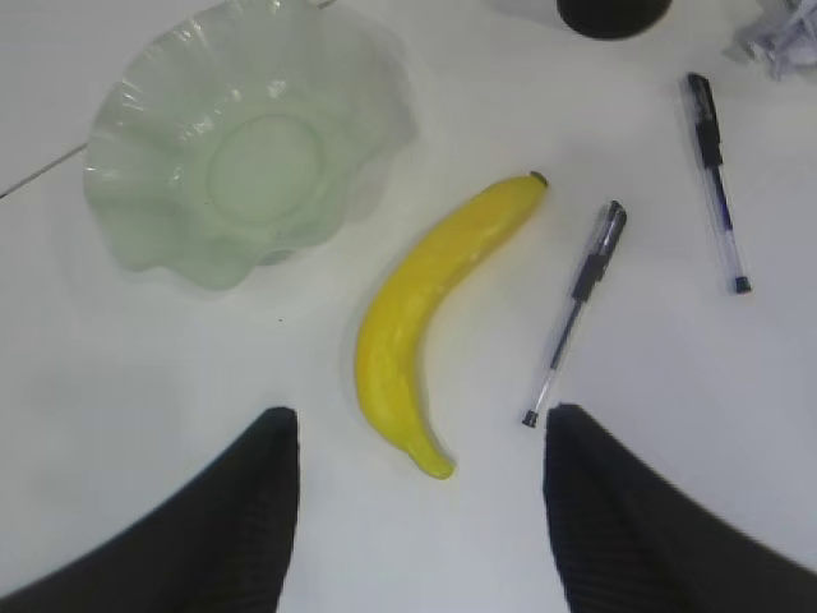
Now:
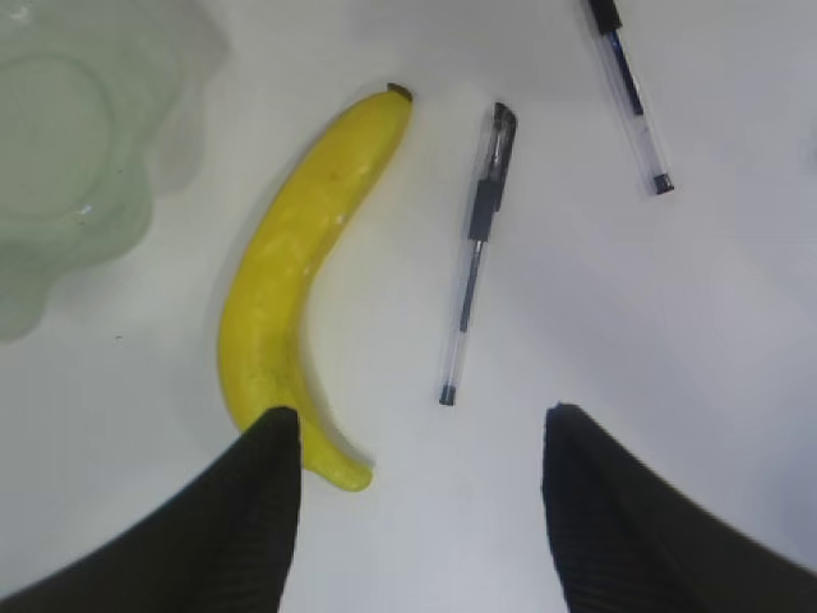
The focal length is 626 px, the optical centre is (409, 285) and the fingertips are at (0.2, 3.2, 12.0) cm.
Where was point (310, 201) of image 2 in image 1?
[457, 238]
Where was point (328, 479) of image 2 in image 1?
[417, 463]
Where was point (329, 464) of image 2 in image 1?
[421, 450]
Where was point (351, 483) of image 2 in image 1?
[435, 471]
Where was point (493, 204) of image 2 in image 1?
[596, 275]
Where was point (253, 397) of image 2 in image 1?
[375, 376]
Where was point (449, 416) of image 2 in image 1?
[528, 437]
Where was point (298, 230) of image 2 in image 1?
[442, 257]
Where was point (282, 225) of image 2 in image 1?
[431, 251]
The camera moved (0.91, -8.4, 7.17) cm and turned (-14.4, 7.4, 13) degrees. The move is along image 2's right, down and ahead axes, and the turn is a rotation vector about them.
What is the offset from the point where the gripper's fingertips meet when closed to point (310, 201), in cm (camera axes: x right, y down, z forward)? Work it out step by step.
In image 1: (457, 238)
Lens distortion: small
Without the rotation = (457, 238) rotated by (14.4, -7.4, -13) degrees = (346, 74)
Parallax in y = 74 - 201 = -127 px
Pixels from centre = 74 - 285 = -211 px
Depth = (focal length * move down - pixels from centre * move ahead) / parallax = (626 * (-8.4) - (-211) * 7.17) / (-127) = (-5258.4 - (-1512.87)) / (-127) = -3745.53 / (-127) = 29.5 cm
Right of the camera = (x - centre x) * depth / focal length = (310 - 409) * 29.5 / 626 = -4.7 cm
Down from the camera = (y - centre y) * depth / focal length = (201 - 285) * 29.5 / 626 = -4.0 cm
Offset = (right, down, depth) - fingertips = (-4.7, -4.0, 29.5) - (0.2, 3.2, 12.0) = (-4.9, -7.2, 17.5) cm
Between the fingers? no
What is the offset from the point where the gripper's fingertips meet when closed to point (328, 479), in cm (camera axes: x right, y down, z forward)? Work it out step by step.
In image 1: (417, 463)
Lens distortion: small
Without the rotation = (417, 463) rotated by (14.4, -7.4, -13) degrees = (358, 305)
Parallax in y = 305 - 479 = -174 px
Pixels from centre = 305 - 285 = 20 px
Depth = (focal length * move down - pixels from centre * move ahead) / parallax = (626 * (-8.4) - 20 * 7.17) / (-174) = (-5258.4 - 143.4) / (-174) = -5401.8 / (-174) = 31.0 cm
Right of the camera = (x - centre x) * depth / focal length = (328 - 409) * 31.0 / 626 = -4.0 cm
Down from the camera = (y - centre y) * depth / focal length = (479 - 285) * 31.0 / 626 = 9.6 cm
Offset = (right, down, depth) - fingertips = (-4.0, 9.6, 31.0) - (0.2, 3.2, 12.0) = (-4.2, 6.4, 19.0) cm
Between the fingers? no
